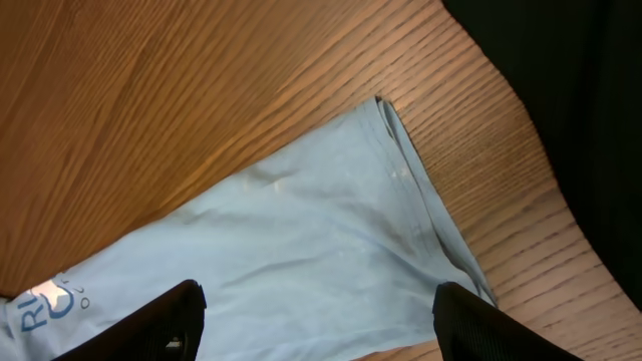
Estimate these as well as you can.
Relative move from jaws to the black garment seen at [563, 44]? I need it in centimetres. Round it. Answer in a sentence. Travel 14 centimeters right, 6 centimeters up and 13 centimeters forward.
